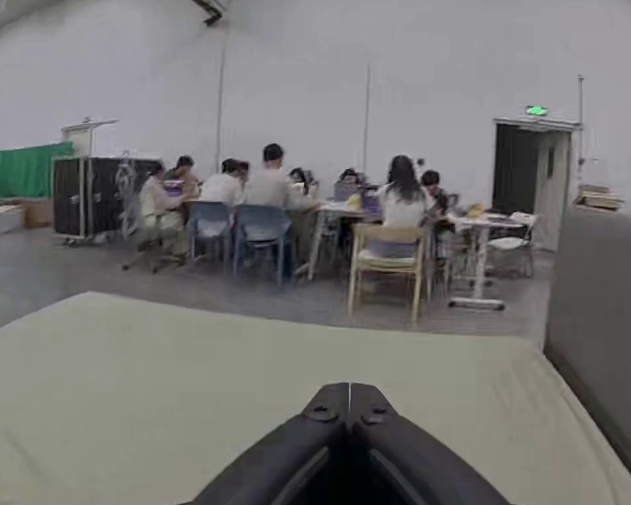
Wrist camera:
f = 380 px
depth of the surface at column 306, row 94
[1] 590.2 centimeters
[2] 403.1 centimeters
1
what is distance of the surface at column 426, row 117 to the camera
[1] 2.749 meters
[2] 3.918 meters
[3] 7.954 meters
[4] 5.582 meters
4
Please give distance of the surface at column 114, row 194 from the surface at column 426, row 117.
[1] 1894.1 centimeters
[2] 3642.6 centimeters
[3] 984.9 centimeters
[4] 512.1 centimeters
4
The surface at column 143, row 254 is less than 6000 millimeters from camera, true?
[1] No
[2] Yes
2
